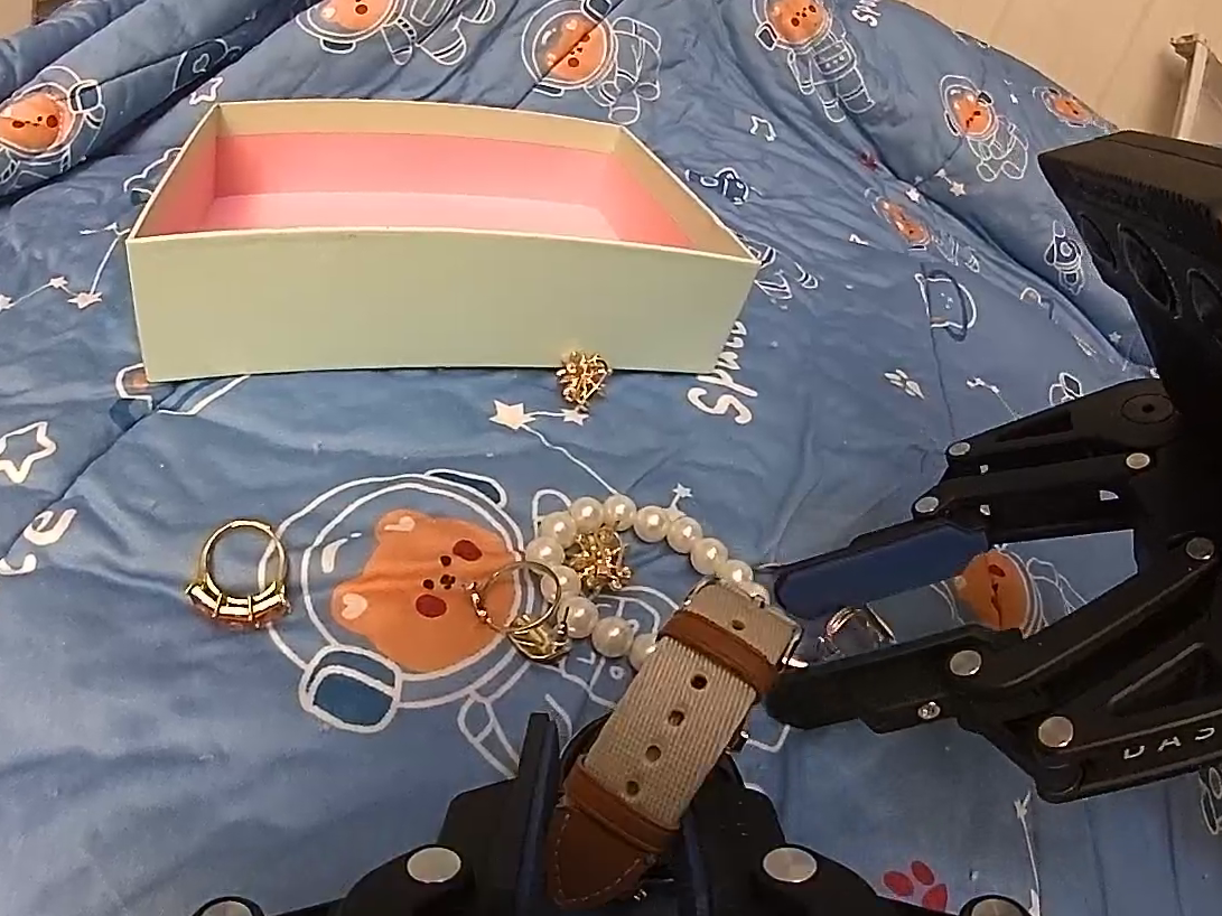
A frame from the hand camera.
### Quick check: the wristwatch seen at [721, 647] wider than 3.3 cm? (yes/no)
no

### Measure the charm seen at [585, 375] to the wristwatch seen at [721, 647], straight line.
14.2 cm

### Which is farther out, the blue astronaut-bear quilt seen at [105, 784] or the charm seen at [585, 375]?
the charm

